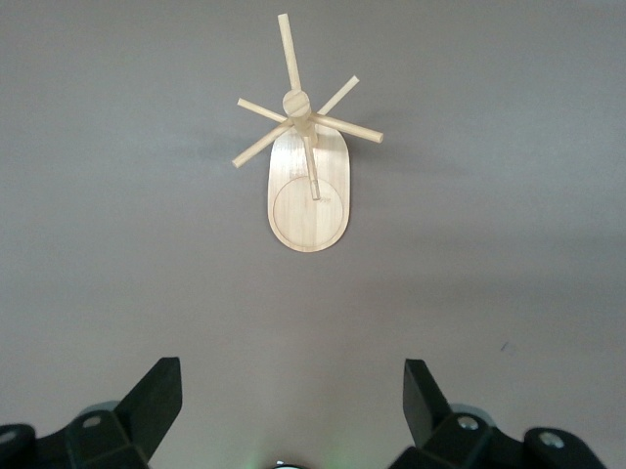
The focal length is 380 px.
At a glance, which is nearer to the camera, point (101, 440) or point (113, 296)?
point (101, 440)

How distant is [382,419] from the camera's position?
0.694m

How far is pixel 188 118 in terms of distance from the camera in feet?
2.047

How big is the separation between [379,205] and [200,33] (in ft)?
1.320

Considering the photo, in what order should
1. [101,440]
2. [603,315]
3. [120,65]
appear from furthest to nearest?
[603,315]
[120,65]
[101,440]

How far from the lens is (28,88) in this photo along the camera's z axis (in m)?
0.623

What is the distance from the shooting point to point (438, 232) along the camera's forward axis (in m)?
0.643

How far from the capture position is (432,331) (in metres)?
0.668

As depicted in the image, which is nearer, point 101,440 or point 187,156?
point 101,440

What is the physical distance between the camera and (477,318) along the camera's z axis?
662 mm

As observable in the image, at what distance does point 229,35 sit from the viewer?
60.4cm

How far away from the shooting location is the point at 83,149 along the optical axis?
0.636 meters

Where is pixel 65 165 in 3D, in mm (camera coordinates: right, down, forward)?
(-428, -125, 641)

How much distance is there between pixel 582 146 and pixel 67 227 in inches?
34.69

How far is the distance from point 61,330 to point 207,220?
344 millimetres

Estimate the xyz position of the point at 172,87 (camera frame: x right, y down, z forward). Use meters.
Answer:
(-0.235, -0.248, 0.617)

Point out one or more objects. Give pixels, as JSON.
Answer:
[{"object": "rack", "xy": [308, 173]}]

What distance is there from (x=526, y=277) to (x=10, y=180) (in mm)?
905
